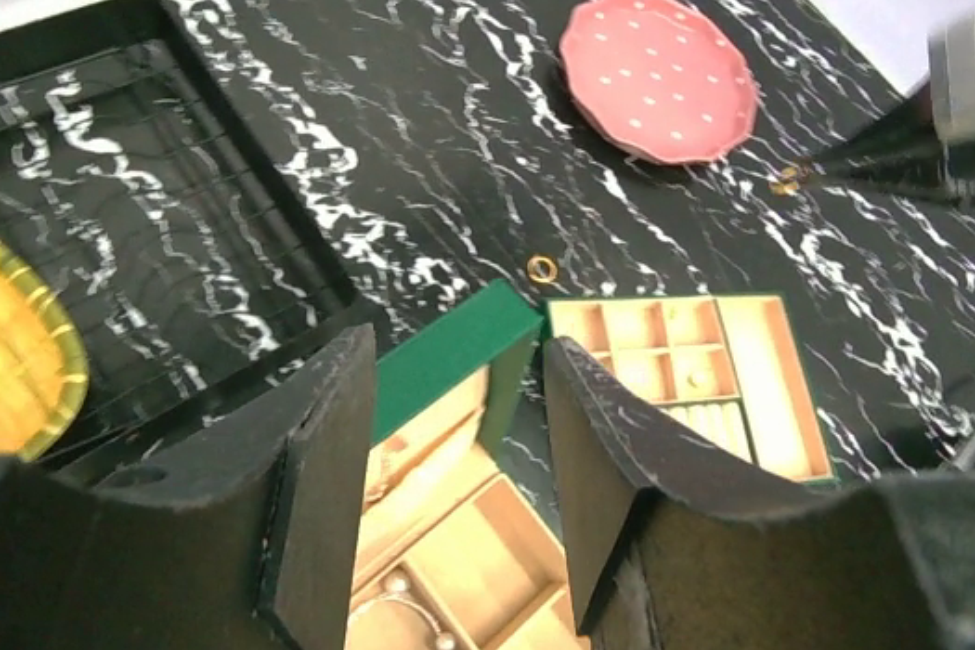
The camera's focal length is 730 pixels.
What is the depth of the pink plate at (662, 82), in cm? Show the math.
True size ≈ 19.4 cm
Edge pixels: (583, 4), (728, 150)
Size in the image = sqrt((728 - 583)^2 + (150 - 4)^2) = 206 px
Distance = focal length * true size / size in the image = 730 * 19.4 / 206 = 68.7 cm
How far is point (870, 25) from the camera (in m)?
0.815
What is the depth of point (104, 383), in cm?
46.6
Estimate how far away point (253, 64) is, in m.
0.595
